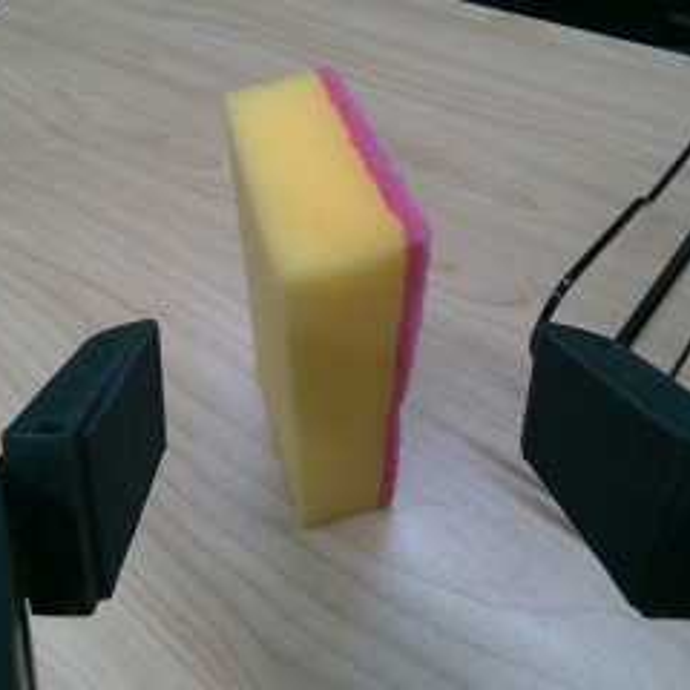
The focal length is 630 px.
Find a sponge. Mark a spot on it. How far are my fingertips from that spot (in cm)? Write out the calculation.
Where the fingertips would meet: pixel (344, 381), depth ~ 11.2 cm
Sponge: pixel (329, 288), depth ~ 11.6 cm
Forward = object depth - fingertip depth = 11.6 - 11.2 = 0.4 cm
Right of the fingertips ~ -0.2 cm
Down from the fingertips ~ -1.7 cm
Straight-line distance = sqrt(forward**2 + right**2 + down**2) = sqrt(0.4**2 + (-0.2)**2 + (-1.7)**2) = 1.8 cm
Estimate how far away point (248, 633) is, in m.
0.174
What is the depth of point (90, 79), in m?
0.389
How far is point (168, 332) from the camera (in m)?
0.248
